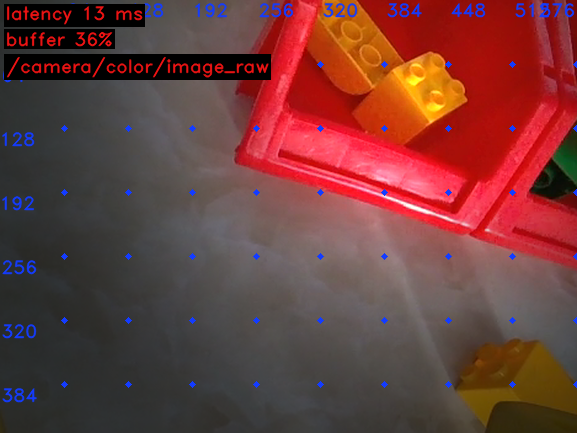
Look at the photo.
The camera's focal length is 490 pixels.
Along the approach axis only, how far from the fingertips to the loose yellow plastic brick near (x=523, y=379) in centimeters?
9.3 centimeters
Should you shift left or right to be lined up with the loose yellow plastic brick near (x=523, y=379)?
Right
